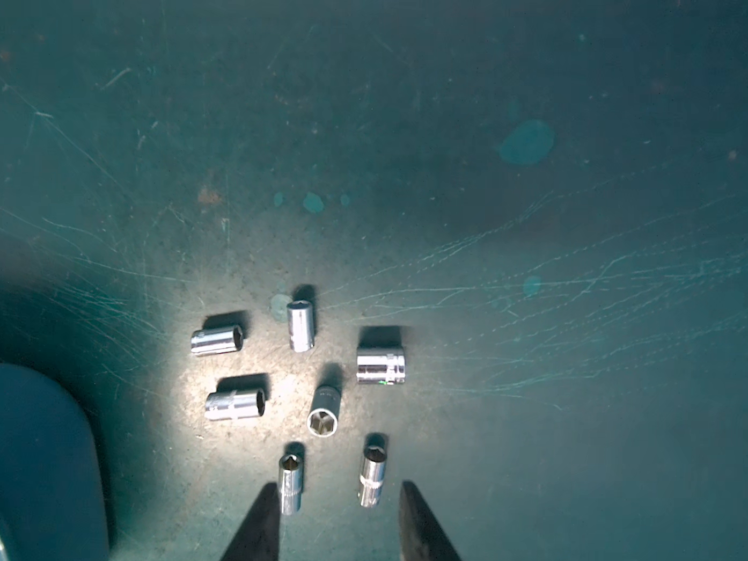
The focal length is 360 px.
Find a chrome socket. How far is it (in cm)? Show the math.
Position in the image: (228, 406)
Edges: (205, 406), (264, 403)
Apparent span = sqrt((264 - 205)^2 + (406 - 403)^2) = 59 px
Real span: about 2.8 cm
Depth = focal length * real span / apparent span = 360 * 2.8 / 59 = 17.1 cm
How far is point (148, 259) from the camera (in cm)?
16.4
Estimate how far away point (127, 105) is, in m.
0.146
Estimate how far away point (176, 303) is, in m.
0.169
